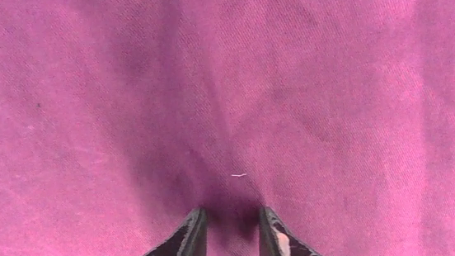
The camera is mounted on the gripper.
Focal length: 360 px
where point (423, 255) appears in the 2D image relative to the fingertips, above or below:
below
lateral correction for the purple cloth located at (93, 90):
left: 4.9 centimeters
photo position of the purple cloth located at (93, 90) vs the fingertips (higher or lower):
higher
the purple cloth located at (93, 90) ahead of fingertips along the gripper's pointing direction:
2.2 centimeters
